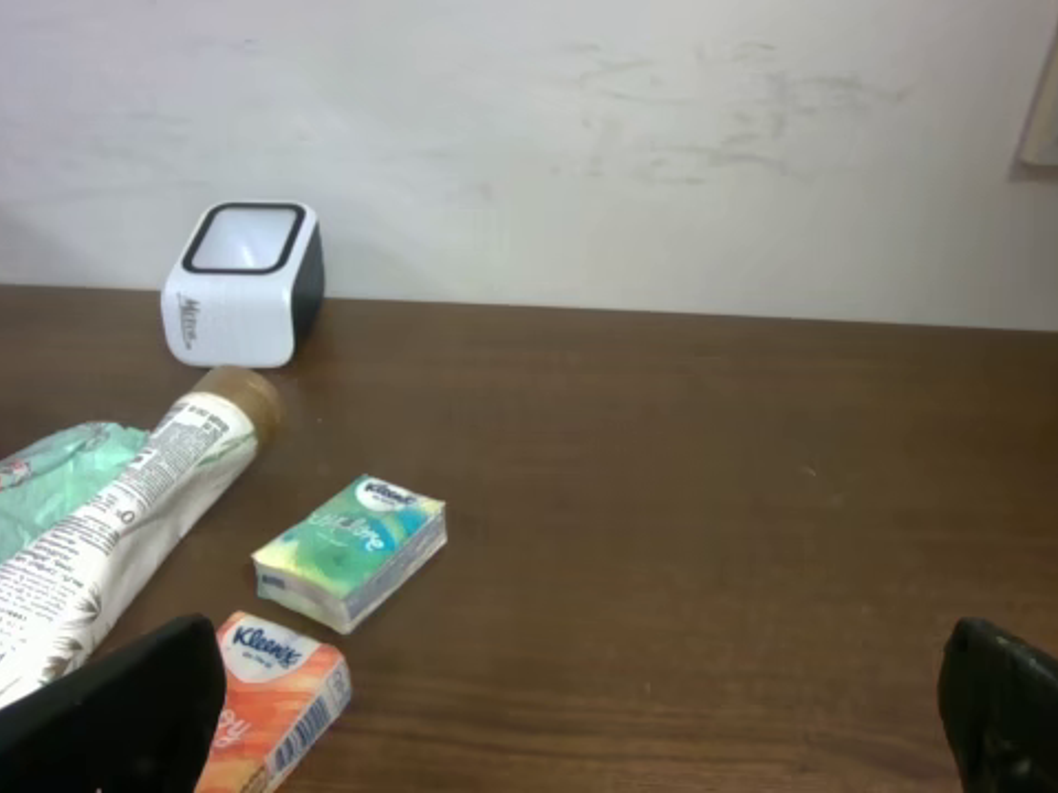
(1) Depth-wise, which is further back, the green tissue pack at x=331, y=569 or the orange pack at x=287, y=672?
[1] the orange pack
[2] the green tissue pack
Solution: [2] the green tissue pack
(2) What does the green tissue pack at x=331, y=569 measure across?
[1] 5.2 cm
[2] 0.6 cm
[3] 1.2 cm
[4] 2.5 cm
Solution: [1] 5.2 cm
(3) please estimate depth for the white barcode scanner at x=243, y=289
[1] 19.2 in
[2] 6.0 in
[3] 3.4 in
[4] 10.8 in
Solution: [1] 19.2 in
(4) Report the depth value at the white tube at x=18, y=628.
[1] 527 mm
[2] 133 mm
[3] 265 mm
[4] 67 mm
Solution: [3] 265 mm
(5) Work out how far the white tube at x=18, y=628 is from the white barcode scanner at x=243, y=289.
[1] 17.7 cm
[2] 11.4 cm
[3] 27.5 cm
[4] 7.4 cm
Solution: [3] 27.5 cm
